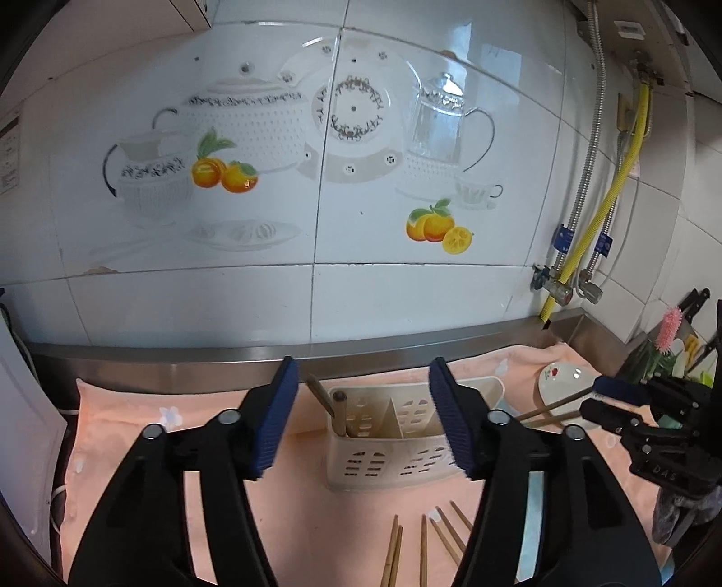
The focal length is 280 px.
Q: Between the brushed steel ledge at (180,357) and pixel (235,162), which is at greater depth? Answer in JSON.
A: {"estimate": "brushed steel ledge at (180,357)"}
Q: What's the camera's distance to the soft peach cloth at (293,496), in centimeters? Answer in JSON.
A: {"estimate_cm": 25.8}
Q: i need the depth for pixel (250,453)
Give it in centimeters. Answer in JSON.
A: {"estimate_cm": 6.7}
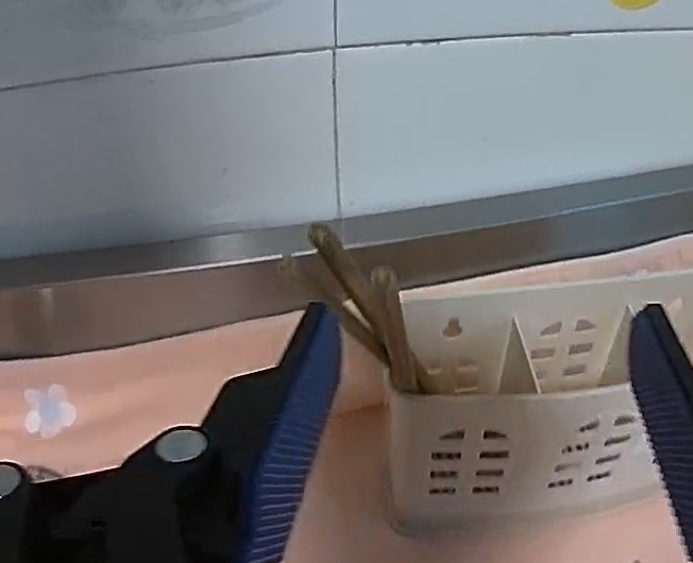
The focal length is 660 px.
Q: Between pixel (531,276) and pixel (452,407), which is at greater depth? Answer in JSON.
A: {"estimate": "pixel (531,276)"}
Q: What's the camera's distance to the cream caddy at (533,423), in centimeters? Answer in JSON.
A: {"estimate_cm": 27.7}
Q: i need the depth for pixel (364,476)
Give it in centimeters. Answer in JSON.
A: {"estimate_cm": 39.3}
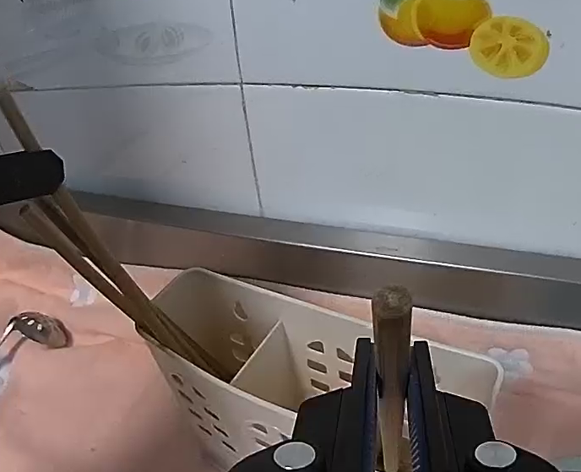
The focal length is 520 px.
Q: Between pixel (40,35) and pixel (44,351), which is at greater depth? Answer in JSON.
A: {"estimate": "pixel (44,351)"}
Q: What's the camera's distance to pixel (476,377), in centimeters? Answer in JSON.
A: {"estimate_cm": 24.0}
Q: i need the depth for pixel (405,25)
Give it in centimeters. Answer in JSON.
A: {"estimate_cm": 28.0}
